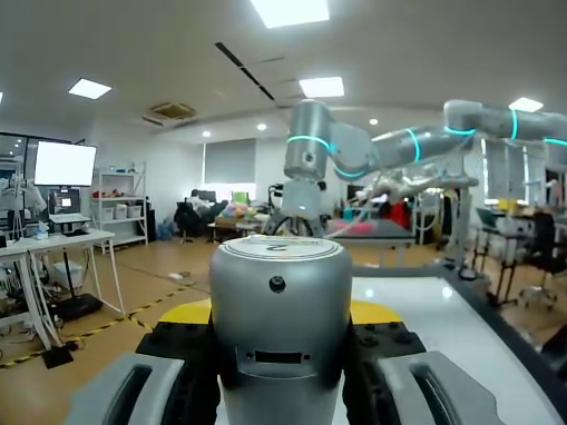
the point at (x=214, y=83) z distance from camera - 287.4 cm
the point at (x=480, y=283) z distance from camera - 150.2 cm
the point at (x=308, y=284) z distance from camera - 7.1 cm
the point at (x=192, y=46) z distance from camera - 189.1 cm
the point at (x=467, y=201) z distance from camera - 179.2 cm
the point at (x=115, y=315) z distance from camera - 152.6 cm
